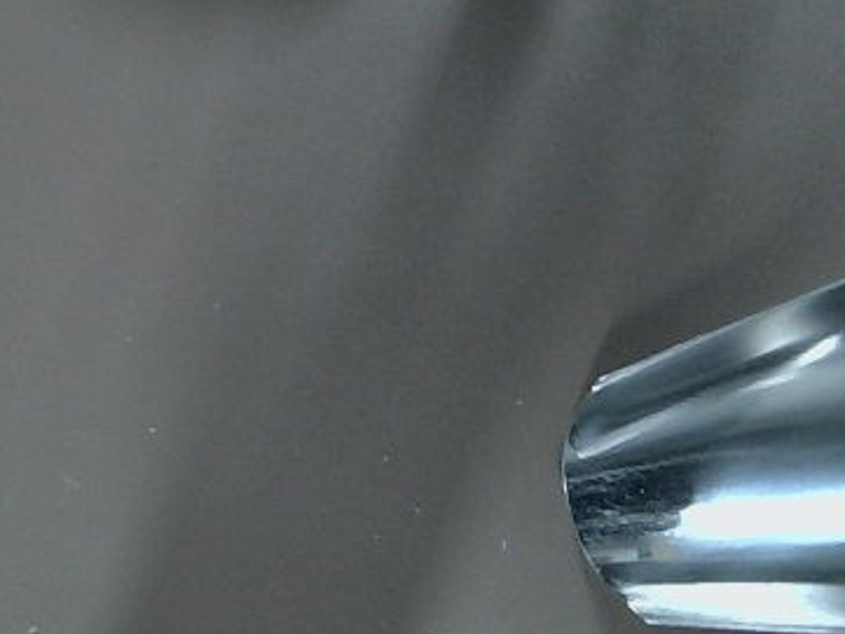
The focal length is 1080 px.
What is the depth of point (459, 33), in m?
0.335
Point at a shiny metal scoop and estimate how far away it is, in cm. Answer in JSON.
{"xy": [801, 469], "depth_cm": 29.0}
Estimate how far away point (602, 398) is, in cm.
30.6
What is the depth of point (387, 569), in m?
0.333
